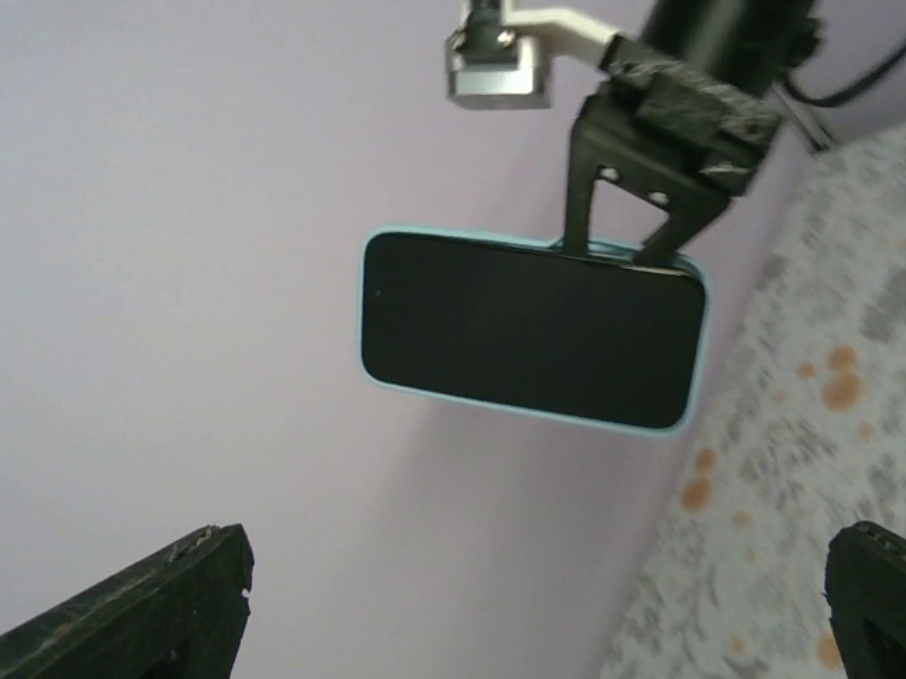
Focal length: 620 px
how far forward must the claw go to be level with the blue case seen at (603, 248) Answer: 18.0cm
Would the gripper still be short of the phone seen at (511, 326) after advancing 40cm in the direction it points? True or false? Answer: False
Where does the blue case seen at (603, 248) sit, left or right, with respect to the gripper? Answer: Right
